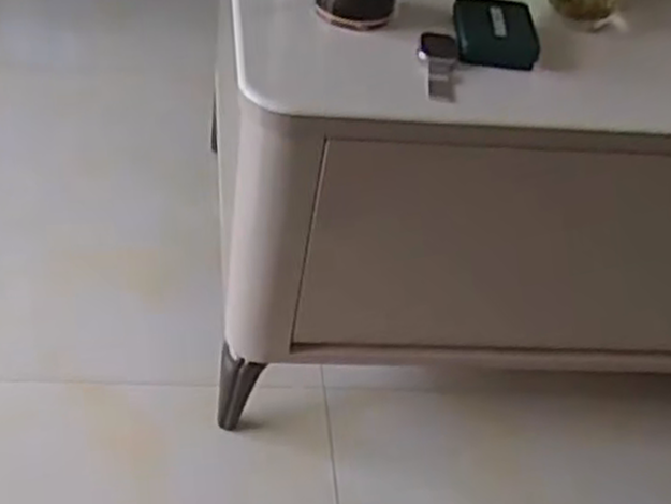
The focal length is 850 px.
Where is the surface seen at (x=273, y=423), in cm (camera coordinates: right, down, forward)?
(-8.5, 23.5, 112.8)

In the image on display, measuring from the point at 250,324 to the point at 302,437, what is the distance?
22.0 cm

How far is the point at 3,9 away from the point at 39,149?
2.225 ft

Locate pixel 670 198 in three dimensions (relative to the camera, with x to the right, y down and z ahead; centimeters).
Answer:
(43.7, -6.3, 118.7)

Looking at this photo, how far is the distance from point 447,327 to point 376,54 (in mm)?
675

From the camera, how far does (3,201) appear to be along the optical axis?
4.903ft

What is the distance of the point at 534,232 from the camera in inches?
52.29

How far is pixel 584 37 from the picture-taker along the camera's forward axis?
0.959 m

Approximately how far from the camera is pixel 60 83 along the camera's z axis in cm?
171.5

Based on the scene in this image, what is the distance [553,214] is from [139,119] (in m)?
0.843

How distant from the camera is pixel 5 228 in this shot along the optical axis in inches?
57.74

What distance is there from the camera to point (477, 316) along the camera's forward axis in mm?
1422

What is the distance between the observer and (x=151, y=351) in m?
1.392

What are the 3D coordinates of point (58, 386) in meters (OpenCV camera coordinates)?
(-0.359, 0.174, 1.059)

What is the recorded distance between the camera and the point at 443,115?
2.646ft

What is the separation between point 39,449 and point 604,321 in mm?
847

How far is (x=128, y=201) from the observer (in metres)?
1.585
